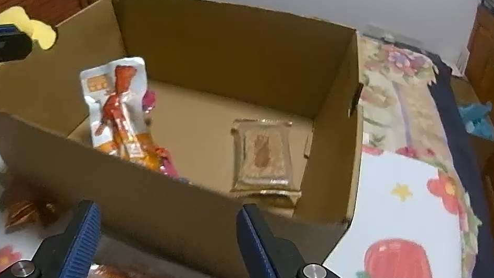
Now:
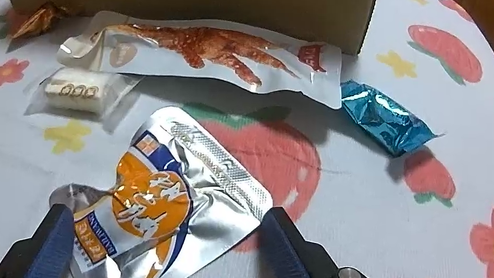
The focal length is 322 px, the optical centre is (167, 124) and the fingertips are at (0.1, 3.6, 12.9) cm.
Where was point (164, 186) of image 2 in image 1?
out of view
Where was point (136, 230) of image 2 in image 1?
out of view
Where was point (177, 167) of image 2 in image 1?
out of view
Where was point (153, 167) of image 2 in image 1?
out of view
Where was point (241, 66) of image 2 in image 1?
out of view
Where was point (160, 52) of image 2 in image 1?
out of view
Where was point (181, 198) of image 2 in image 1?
out of view
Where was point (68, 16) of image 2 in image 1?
[54, 213]
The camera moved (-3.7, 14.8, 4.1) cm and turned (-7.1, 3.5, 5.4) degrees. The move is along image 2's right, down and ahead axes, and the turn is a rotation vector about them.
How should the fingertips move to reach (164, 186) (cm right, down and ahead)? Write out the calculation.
Same point in image 1: out of view, so can't triangulate
Estimated depth: about 12.7 cm
Right of the camera = (x - centre x) * depth / focal length = (164 - 167) * 12.7 / 322 = -0.1 cm
Down from the camera = (y - centre y) * depth / focal length = (186 - 124) * 12.7 / 322 = 2.4 cm
Offset = (right, down, depth) - fingertips = (-0.1, 2.4, 12.7) - (0.1, 3.6, 12.9) = (-0.2, -1.2, -0.2) cm
Between the fingers? maybe
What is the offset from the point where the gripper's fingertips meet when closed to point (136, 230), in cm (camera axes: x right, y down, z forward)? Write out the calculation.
Same point in image 1: out of view, so can't triangulate
Estimated depth: about 12.0 cm
Right of the camera: about -1.2 cm
Down from the camera: about 4.1 cm
Offset = (right, down, depth) - fingertips = (-1.2, 4.1, 12.0) - (0.1, 3.6, 12.9) = (-1.3, 0.5, -0.9) cm
Between the fingers? yes
